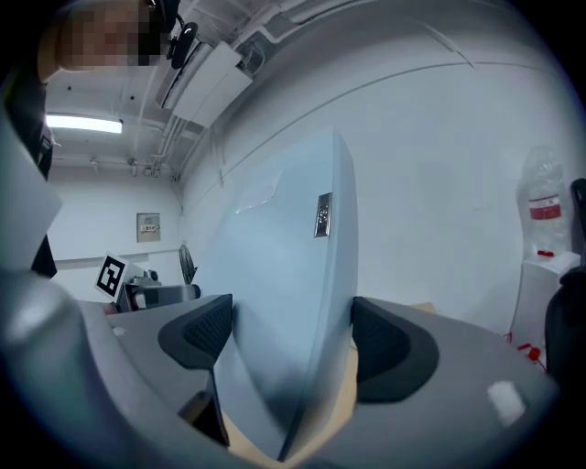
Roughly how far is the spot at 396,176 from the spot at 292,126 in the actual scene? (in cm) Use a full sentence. The distance from the spot at 396,176 to the spot at 292,126 is 94.8cm.
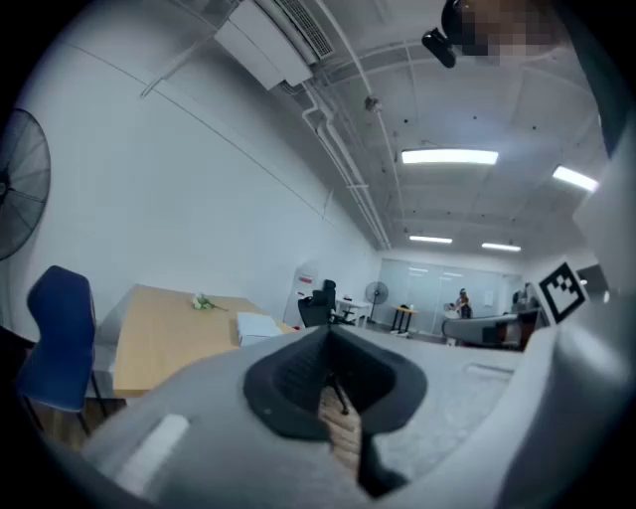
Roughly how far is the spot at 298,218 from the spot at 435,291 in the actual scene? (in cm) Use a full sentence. The distance from the spot at 298,218 to the spot at 435,291 is 534.1cm.
